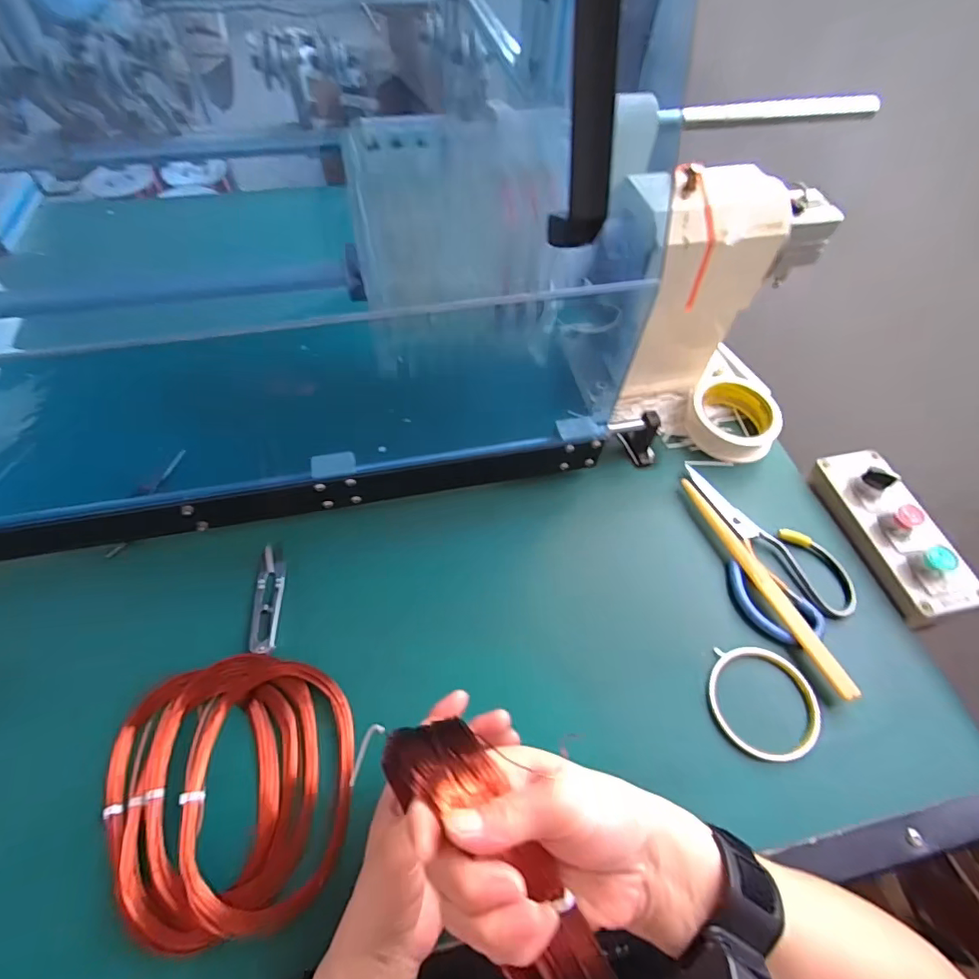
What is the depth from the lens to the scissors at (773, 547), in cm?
50.0
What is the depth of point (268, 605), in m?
0.449
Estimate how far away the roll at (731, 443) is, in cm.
57.0
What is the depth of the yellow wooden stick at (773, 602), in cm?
47.2
